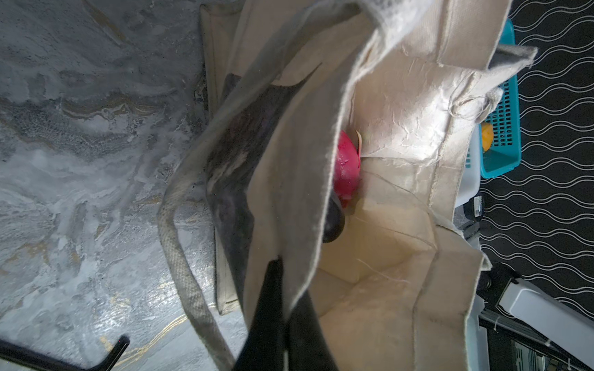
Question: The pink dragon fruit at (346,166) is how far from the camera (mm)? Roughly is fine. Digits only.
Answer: 274

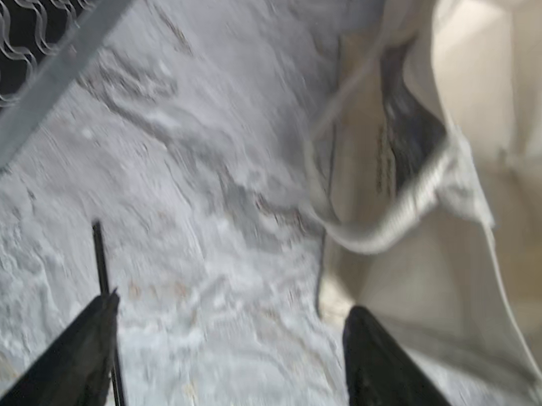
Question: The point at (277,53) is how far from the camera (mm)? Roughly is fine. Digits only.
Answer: 482

